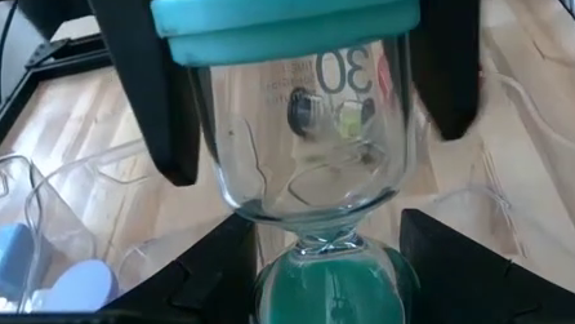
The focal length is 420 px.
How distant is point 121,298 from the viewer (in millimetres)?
63

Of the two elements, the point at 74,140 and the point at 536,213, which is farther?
the point at 74,140

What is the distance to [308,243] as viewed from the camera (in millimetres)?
89

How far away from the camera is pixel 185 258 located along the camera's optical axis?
0.077m

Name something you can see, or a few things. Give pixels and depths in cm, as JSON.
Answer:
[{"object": "teal hourglass", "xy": [299, 146], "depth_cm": 7.9}]

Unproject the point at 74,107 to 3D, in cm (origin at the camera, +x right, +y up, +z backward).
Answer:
(-31.0, 7.9, -60.4)

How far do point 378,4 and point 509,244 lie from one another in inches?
11.72

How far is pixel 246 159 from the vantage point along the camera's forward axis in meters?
0.081

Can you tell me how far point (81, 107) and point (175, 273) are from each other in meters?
0.602

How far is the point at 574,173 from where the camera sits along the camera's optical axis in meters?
0.331

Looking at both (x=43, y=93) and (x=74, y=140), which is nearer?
(x=74, y=140)

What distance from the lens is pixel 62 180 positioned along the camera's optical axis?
50.0 cm

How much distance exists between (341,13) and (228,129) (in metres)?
0.030

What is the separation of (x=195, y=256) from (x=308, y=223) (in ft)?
0.076

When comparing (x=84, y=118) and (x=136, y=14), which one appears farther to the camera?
(x=84, y=118)

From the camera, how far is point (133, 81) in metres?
0.074

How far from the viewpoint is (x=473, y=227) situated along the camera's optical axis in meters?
0.325

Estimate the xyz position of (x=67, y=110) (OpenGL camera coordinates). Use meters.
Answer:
(-0.319, 0.075, -0.602)
